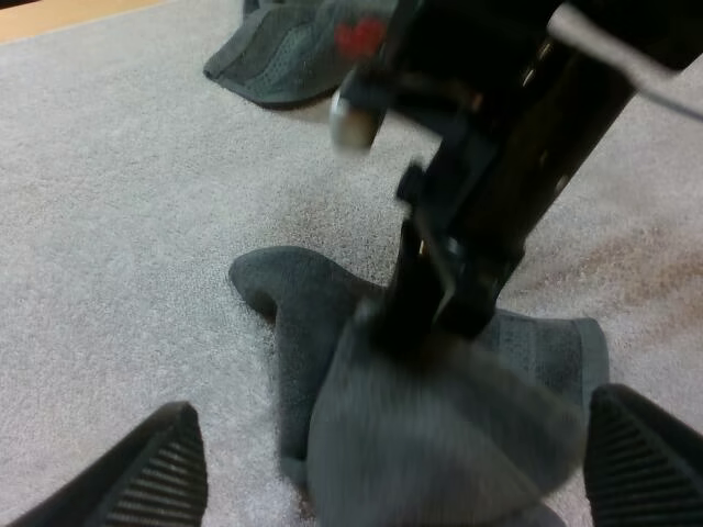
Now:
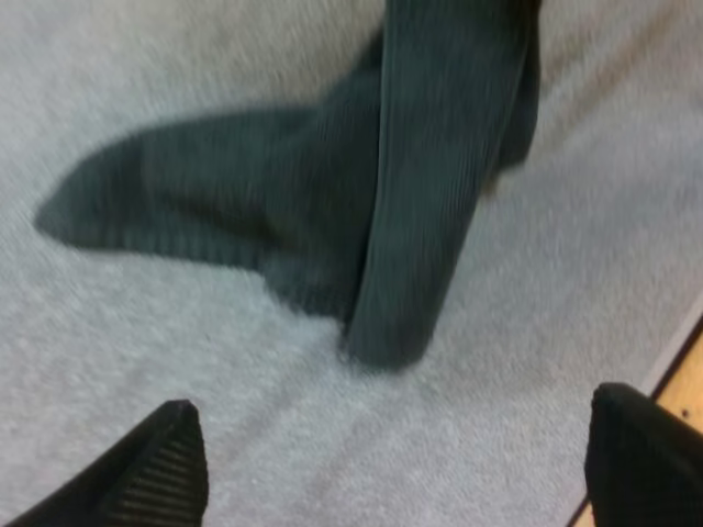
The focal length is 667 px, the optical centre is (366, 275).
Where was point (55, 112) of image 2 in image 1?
[264, 215]
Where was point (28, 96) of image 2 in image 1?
[249, 199]
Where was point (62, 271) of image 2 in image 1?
[232, 326]
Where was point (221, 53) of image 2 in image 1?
[397, 204]
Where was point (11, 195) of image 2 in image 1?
[214, 263]
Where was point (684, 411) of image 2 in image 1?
out of view
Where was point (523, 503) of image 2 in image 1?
out of view
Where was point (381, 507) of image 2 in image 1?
out of view
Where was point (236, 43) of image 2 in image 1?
hidden
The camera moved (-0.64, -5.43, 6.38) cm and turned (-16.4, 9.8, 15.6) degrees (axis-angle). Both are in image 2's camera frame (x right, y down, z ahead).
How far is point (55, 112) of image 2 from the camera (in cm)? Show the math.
In image 1: (264, 215)
Lens distortion: small
With the camera's turn undone = (264, 215) rotated by (16.4, -9.8, -15.6) degrees = (91, 57)
Shift in y = 57 - 112 = -55 px
Pixels from centre = 57 - 275 = -218 px
Depth = (focal length * move down - pixels from centre * move ahead) / shift = (667 * (-5.43) - (-218) * 6.38) / (-55) = (-3621.81 - (-1390.84)) / (-55) = -2230.97 / (-55) = 40.6 cm
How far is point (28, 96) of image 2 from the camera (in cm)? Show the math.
In image 1: (249, 199)
Lens distortion: small
With the camera's turn undone = (249, 199) rotated by (16.4, -9.8, -15.6) degrees = (67, 43)
Shift in y = 43 - 96 = -53 px
Pixels from centre = 43 - 275 = -232 px
Depth = (focal length * move down - pixels from centre * move ahead) / shift = (667 * (-5.43) - (-232) * 6.38) / (-53) = (-3621.81 - (-1480.16)) / (-53) = -2141.65 / (-53) = 40.4 cm
